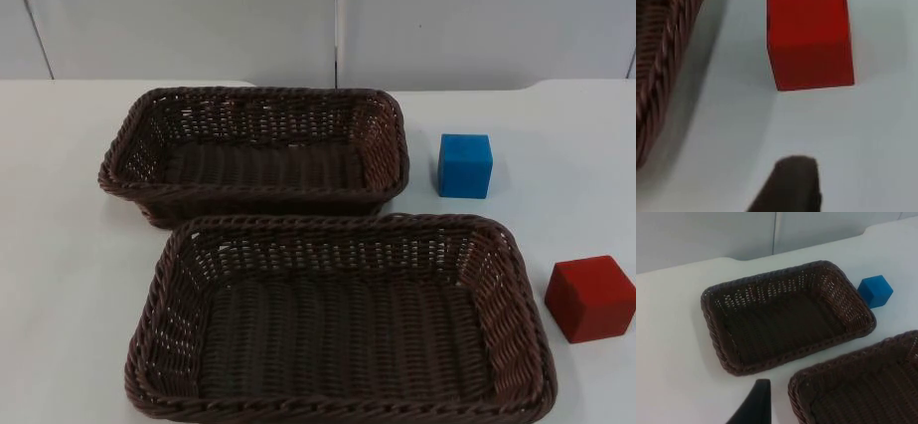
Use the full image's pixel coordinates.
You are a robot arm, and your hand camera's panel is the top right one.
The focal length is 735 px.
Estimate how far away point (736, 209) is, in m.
0.418
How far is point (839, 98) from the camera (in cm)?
46.1
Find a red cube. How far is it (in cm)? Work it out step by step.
Location: (809, 35)
Endpoints: (767, 39), (849, 32)
Apparent size = sqrt((849 - 767)^2 + (39 - 32)^2) = 82 px
Physical size: about 4.8 cm
Depth = focal length * physical size / apparent size = 735 * 4.8 / 82 = 43.0 cm
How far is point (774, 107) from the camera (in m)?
0.460
